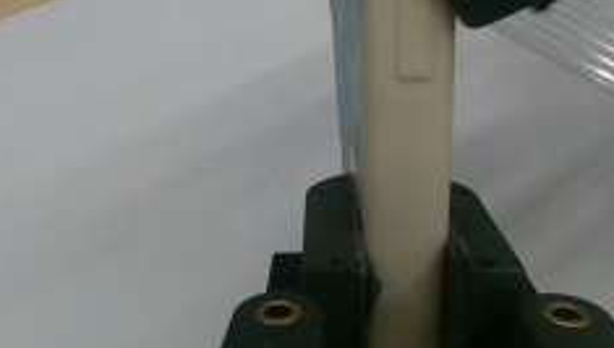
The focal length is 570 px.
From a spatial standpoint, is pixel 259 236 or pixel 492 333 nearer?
pixel 492 333

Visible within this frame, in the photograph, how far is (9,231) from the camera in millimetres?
233

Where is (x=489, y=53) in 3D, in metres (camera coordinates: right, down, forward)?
(0.092, -0.061, 0.283)

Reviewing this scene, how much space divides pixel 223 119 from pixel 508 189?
0.431 feet

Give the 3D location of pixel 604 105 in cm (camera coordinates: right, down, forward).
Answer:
(13.4, -3.1, 24.9)

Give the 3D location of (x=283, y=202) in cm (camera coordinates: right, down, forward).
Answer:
(-0.9, 1.2, 23.0)

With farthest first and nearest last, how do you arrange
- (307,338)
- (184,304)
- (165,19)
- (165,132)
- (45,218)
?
1. (165,19)
2. (165,132)
3. (45,218)
4. (184,304)
5. (307,338)

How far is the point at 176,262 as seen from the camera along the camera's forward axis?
0.214 meters

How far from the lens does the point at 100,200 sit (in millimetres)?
240

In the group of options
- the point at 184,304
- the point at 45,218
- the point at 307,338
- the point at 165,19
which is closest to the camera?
the point at 307,338

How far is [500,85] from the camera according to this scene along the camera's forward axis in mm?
266

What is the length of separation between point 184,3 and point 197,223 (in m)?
0.171

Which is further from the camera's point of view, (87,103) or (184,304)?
(87,103)

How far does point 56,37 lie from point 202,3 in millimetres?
85

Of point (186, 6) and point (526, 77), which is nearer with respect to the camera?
point (526, 77)

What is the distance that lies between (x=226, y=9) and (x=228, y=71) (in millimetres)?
62

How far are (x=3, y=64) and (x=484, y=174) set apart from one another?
260 mm

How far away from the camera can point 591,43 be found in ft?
0.920

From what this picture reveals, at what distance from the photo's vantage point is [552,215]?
211 mm

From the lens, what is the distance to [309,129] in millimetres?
257

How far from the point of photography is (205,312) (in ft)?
0.650

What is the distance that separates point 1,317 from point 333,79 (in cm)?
17.3

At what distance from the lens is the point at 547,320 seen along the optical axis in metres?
0.066
